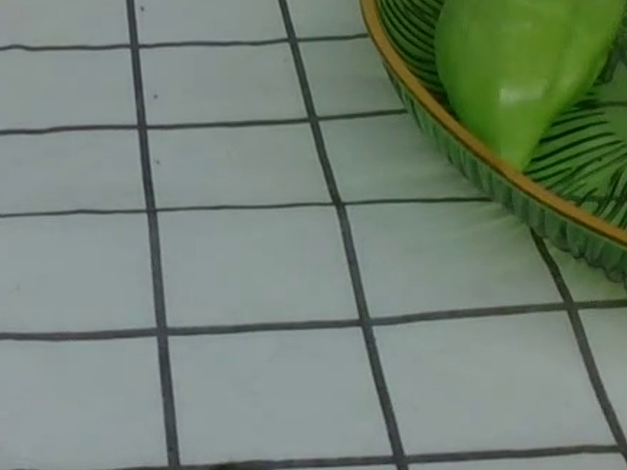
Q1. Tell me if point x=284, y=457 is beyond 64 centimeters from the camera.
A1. no

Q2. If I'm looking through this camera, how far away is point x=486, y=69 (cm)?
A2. 32.8

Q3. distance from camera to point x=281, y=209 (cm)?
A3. 33.2

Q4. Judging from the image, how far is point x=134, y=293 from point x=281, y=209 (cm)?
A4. 4.9

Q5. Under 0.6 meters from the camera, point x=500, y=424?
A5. yes

